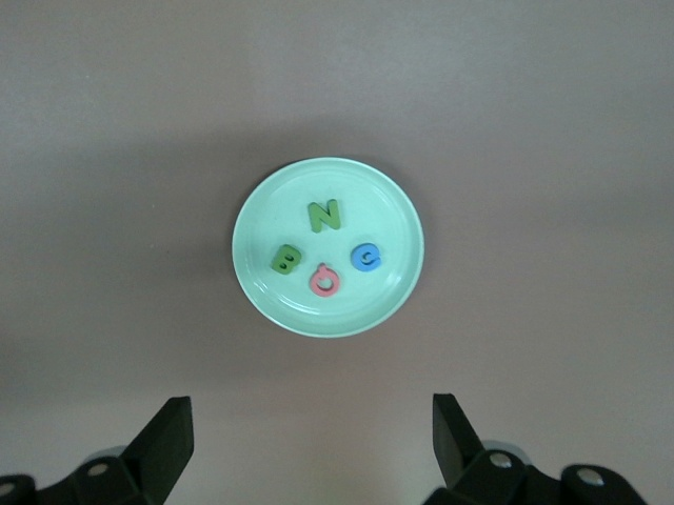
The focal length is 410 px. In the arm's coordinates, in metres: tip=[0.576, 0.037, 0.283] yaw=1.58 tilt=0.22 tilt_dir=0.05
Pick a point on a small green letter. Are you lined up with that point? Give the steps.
Small green letter: at (319, 216)
Spot straight below the gripper: (323, 222)
Gap right in the image ≈ -0.004 m
Gap up in the image ≈ 0.007 m
Image right, in the arm's axes = (cos(yaw), sin(yaw)) = (cos(1.58), sin(1.58)) = (-0.009, 1.000)
Image up, in the arm's axes = (-sin(yaw), cos(yaw)) = (-1.000, -0.009)
Move = gap right · image right + gap up · image up = -0.004 · (-0.009, 1.000) + 0.007 · (-1.000, -0.009) = (-0.007, -0.004) m
Target = tip + move = (0.576, 0.037) + (-0.007, -0.004) = (0.569, 0.033) m
Length of the move = √((-0.007)² + (-0.004)²) = 0.008 m
Lined up (within 0.02 m)? 0.008 < 0.02, so yes
